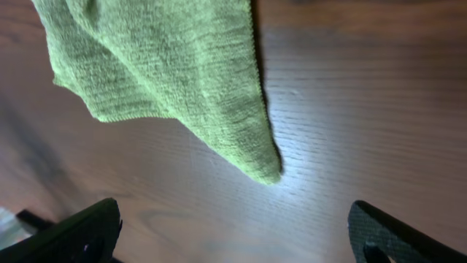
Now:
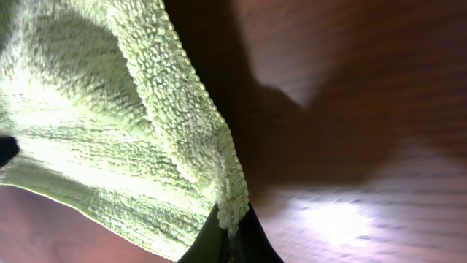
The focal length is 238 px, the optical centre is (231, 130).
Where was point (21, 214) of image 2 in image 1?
[15, 140]
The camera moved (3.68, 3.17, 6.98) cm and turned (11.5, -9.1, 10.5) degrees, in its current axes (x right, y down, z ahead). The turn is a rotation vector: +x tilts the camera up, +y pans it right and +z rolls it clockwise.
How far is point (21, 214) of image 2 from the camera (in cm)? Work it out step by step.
Match in image 1: (15, 140)
Lens distortion: small
Corrected for the turn = (15, 140) rotated by (-11.5, 9.1, -10.5) degrees = (77, 218)
Shift in x = 77 - 21 = 56 px
Pixels from centre = 77 - 231 = -154 px
Depth = (focal length * move right - pixels from centre * move ahead) / shift = (238 * 3.68 - (-154) * 6.98) / 56 = (875.84 - (-1074.92)) / 56 = 1950.76 / 56 = 34.8 cm
